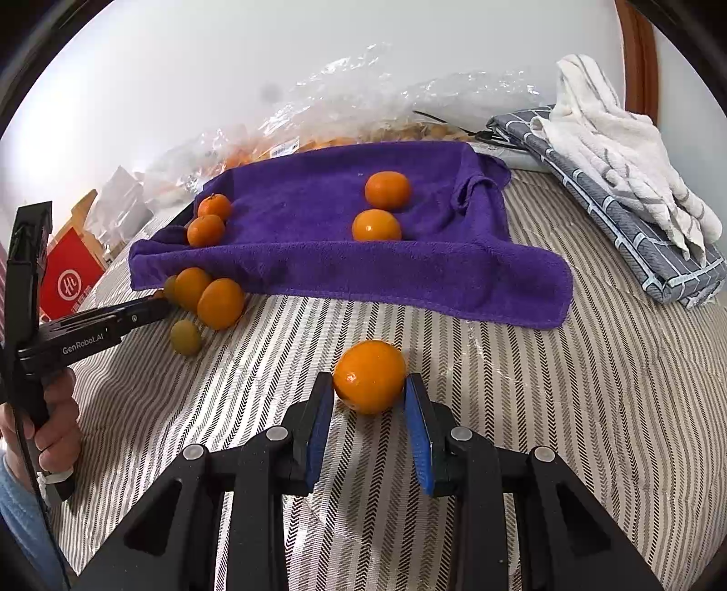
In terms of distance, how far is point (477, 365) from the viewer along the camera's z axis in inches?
5.17

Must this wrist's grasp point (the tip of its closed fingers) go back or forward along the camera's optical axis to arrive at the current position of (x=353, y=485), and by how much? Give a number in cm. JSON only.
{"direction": "back", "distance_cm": 2.8}

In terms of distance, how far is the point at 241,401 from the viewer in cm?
13.8

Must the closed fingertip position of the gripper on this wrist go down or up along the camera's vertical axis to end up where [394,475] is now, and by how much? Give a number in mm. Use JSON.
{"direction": "down", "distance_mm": 33}

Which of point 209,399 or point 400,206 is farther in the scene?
point 400,206

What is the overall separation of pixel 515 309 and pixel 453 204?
0.105 m

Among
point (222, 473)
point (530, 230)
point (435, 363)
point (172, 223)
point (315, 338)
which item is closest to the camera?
point (222, 473)

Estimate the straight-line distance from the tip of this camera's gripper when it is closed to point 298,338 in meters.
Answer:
0.057

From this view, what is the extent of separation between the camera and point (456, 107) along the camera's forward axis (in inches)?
11.42

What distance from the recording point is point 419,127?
12.88 inches

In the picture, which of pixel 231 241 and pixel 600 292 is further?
pixel 231 241

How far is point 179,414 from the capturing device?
135 mm

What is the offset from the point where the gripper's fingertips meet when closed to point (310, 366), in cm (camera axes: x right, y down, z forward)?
(-3.3, -0.6, 1.9)

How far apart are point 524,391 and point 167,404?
8.24 inches

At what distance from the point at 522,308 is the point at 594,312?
0.193ft

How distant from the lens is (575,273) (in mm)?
158

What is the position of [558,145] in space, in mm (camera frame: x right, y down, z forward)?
(185, -160, 191)

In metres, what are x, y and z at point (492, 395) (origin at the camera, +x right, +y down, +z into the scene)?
(0.058, 0.041, 0.119)

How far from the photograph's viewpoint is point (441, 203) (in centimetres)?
21.6

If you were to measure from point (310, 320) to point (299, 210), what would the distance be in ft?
0.478

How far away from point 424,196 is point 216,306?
0.191m

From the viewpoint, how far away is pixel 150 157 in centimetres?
48.7

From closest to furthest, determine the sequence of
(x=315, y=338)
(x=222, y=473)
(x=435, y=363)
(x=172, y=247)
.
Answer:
(x=222, y=473)
(x=435, y=363)
(x=315, y=338)
(x=172, y=247)

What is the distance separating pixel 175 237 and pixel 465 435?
329mm

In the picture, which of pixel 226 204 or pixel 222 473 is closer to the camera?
pixel 222 473

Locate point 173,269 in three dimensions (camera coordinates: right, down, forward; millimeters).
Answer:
(-173, -36, 203)

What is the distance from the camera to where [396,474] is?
103mm
